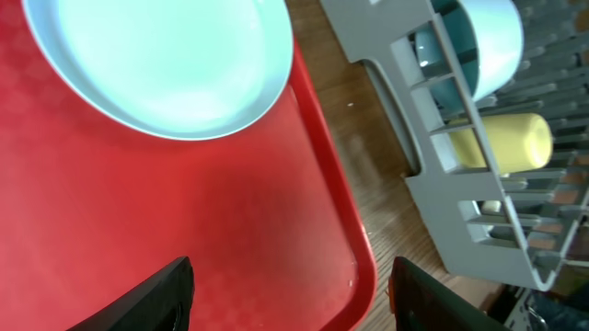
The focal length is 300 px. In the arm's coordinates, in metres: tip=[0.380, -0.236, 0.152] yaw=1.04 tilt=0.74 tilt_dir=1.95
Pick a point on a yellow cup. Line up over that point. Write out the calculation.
Yellow cup: pixel (518, 132)
Spot straight below the gripper: (192, 226)
Error right in the image ≈ 0.282 m
Error up in the image ≈ 0.089 m
Image right, in the arm's axes = (cos(yaw), sin(yaw)) = (cos(1.04), sin(1.04)) = (0.506, 0.862)
Image up, in the arm's axes = (-sin(yaw), cos(yaw)) = (-0.862, 0.506)
Move = error right × image right + error up × image up = 0.282 × (0.506, 0.862) + 0.089 × (-0.862, 0.506) = (0.066, 0.288) m
Goal = tip + move = (0.380, -0.236) + (0.066, 0.288) = (0.446, 0.052) m
Length of the move = √(0.066² + 0.288²) = 0.295 m
Lined up before moving (within 0.02 m)? 0.295 ≥ 0.02, so no
